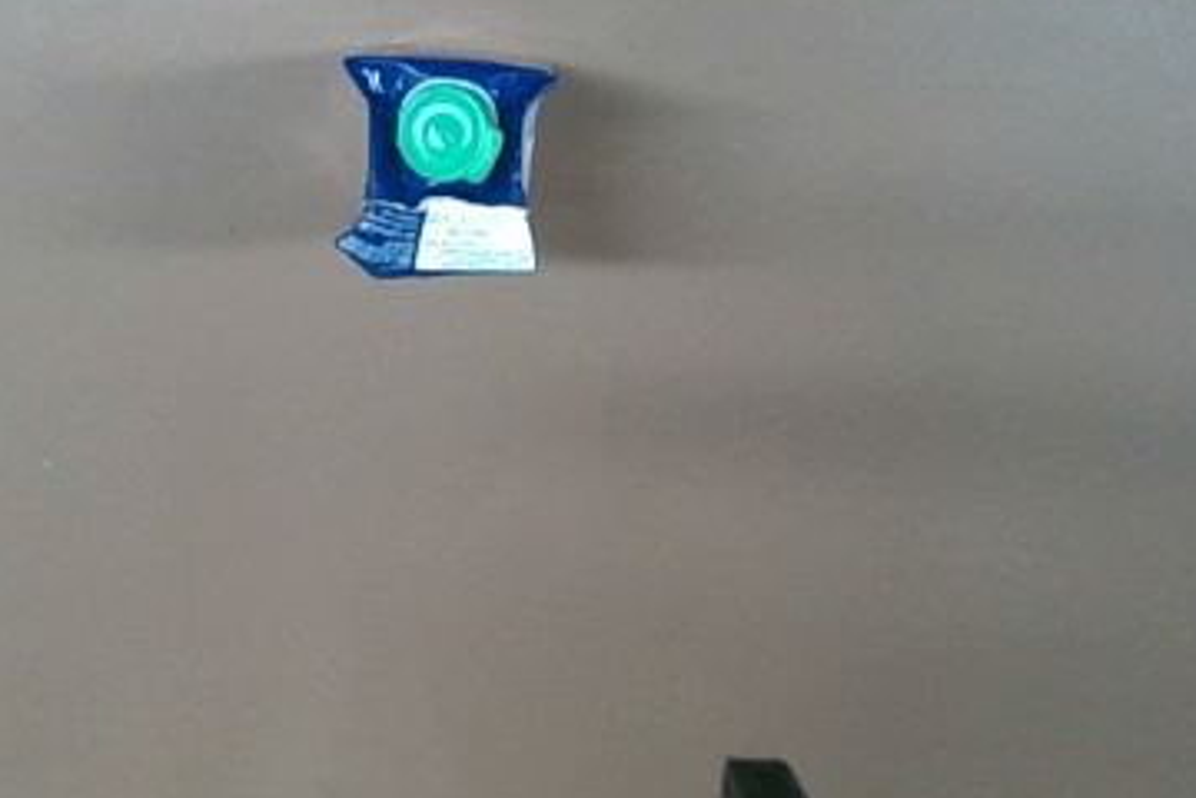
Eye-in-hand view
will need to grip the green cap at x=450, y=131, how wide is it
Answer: Looks like 3.3 cm.
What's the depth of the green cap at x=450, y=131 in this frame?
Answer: Around 41.0 cm.
